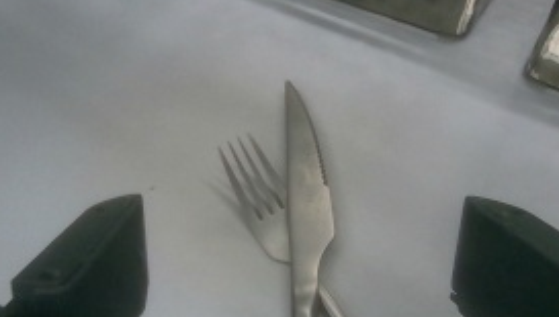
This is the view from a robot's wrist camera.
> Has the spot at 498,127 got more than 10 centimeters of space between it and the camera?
yes
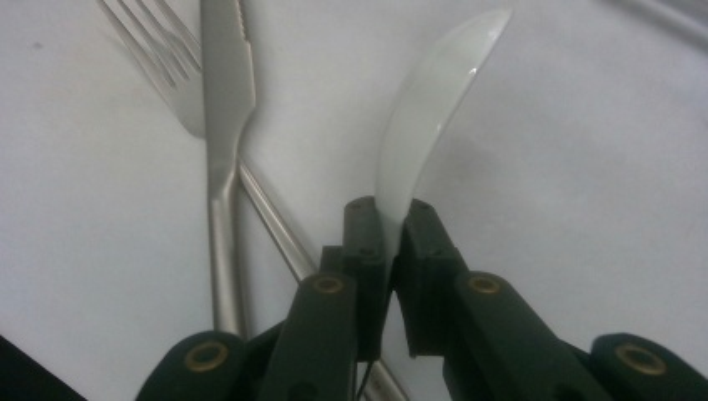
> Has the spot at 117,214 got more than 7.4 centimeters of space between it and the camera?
yes
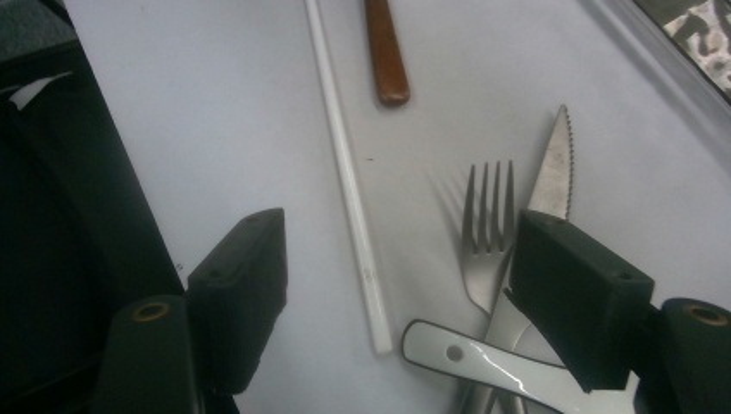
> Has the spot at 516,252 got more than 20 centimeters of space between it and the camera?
no
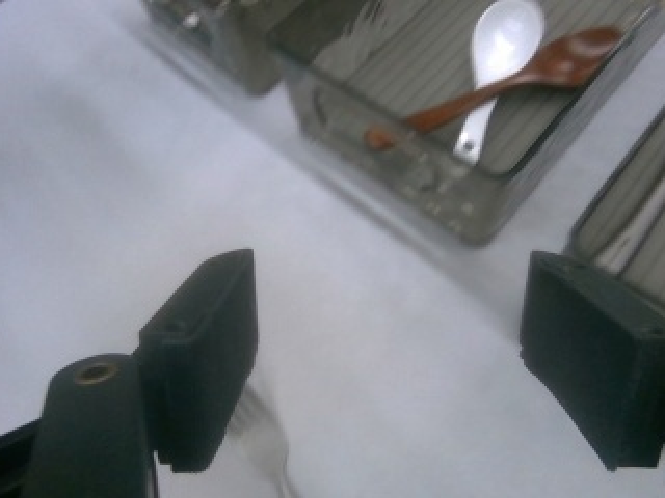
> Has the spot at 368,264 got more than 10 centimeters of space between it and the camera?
yes
